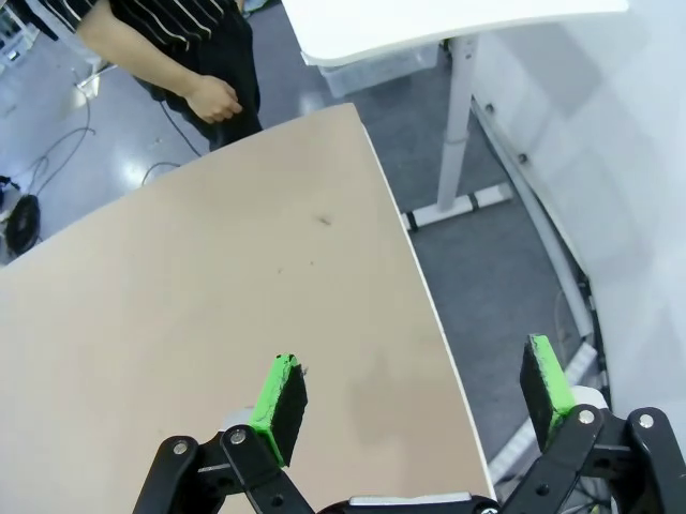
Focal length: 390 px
How far into the scene is the surface at (567, 357), counting from the camera? Tell me briefly.
Its depth is about 102.8 centimetres.
Range to the surface at (389, 109)? Tell me briefly.
The surface at (389, 109) sits about 156.5 centimetres away.
Is the surface at (153, 360) nearer than 20 centimetres to the camera or not?
No
What's the depth to the surface at (150, 353)? Tell me briefly.
I'd estimate 36.5 centimetres.
